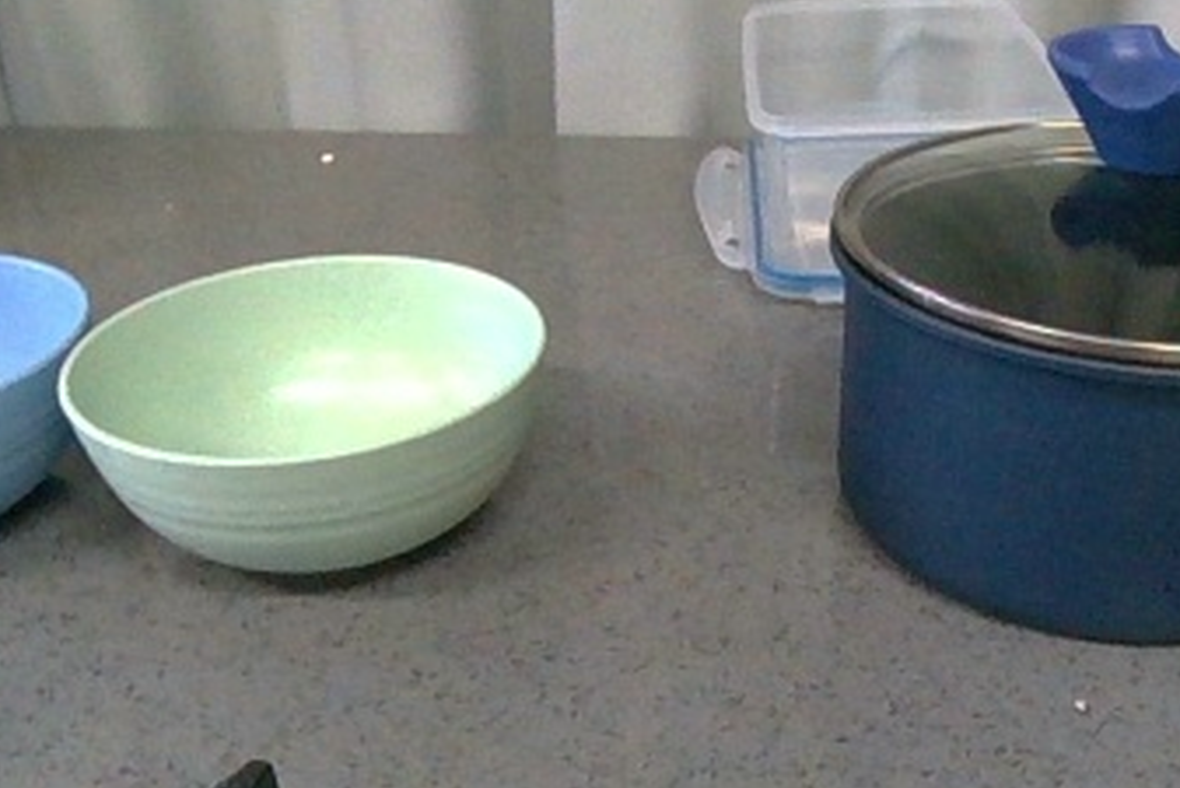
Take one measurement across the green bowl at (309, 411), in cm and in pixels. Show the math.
Physical size ≈ 12.2 cm
Opposite edges: (68, 415), (530, 415)
Apparent size = 530 − 68 = 462 px
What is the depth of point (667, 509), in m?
0.42
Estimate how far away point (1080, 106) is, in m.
0.36
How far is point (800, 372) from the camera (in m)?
0.50
